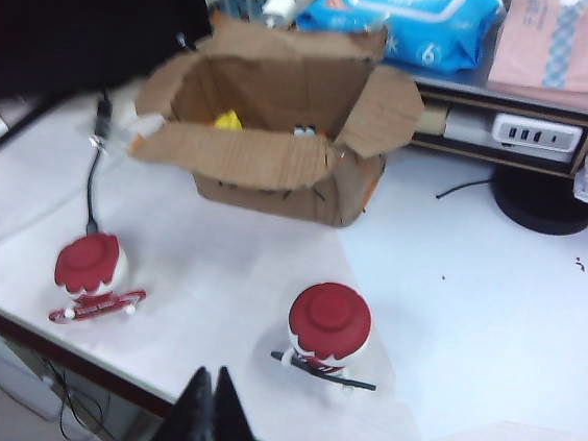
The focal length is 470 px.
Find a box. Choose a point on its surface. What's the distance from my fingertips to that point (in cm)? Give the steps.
Where the fingertips would meet: at (216, 373), depth ≈ 9.6 cm
Box: at (283, 80), depth ≈ 52.2 cm
Forward = object depth − fingertip depth = 52.2 − 9.6 = 42.6 cm
Right of the fingertips ≈ 3.4 cm
Down from the fingertips ≈ -15.7 cm
Distance = √(forward² + right² + down²) = √(42.6² + 3.4² + (-15.7)²) = 45.5 cm
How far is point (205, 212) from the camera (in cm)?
55.7
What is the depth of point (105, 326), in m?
0.463
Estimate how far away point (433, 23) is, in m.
0.481
